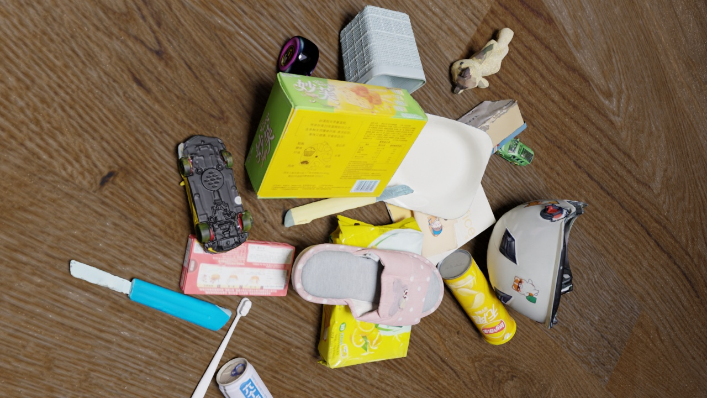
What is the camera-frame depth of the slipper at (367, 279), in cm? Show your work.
Opposite edges: (290, 276), (443, 294)
Actual size across the line of sight: about 22.5 cm
Size in pixels = sqrt((443 - 290)^2 + (294 - 276)^2) = 154 px
Focal length: about 510 px
Depth = focal length * actual size / size in pixels = 510 * 22.5 / 154 = 74.5 cm
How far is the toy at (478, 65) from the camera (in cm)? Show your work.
Opposite edges: (451, 77), (513, 33)
Actual size across the line of sight: about 13.4 cm
Size in pixels = sqrt((513 - 451)^2 + (77 - 33)^2) = 76 px
Depth = focal length * actual size / size in pixels = 510 * 13.4 / 76 = 89.9 cm
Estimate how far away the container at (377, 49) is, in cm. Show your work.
Opposite edges: (381, 7), (381, 86)
Actual size across the line of sight: about 11.3 cm
Size in pixels = 86 - 7 = 79 px
Depth = focal length * actual size / size in pixels = 510 * 11.3 / 79 = 72.9 cm
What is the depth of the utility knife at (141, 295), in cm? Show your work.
Opposite edges: (69, 265), (226, 321)
Actual size across the line of sight: about 21.2 cm
Size in pixels = sqrt((226 - 69)^2 + (321 - 265)^2) = 167 px
Depth = focal length * actual size / size in pixels = 510 * 21.2 / 167 = 64.7 cm
